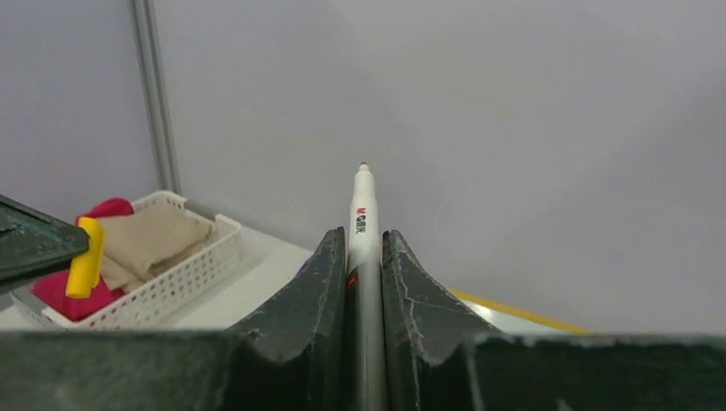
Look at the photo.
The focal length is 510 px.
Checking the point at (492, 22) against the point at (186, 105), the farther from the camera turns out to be the point at (186, 105).
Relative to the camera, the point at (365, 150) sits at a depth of 78.8 cm.
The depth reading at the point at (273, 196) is 92.7 cm.
